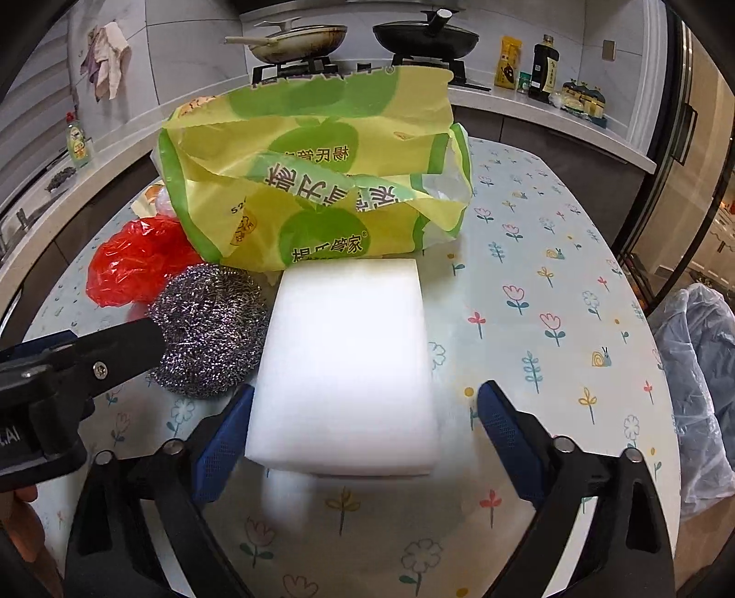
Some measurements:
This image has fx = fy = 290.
Question: Give your best guess for how wide the white sponge block at column 349, row 359 is. (in cm)
Answer: 6.9 centimeters

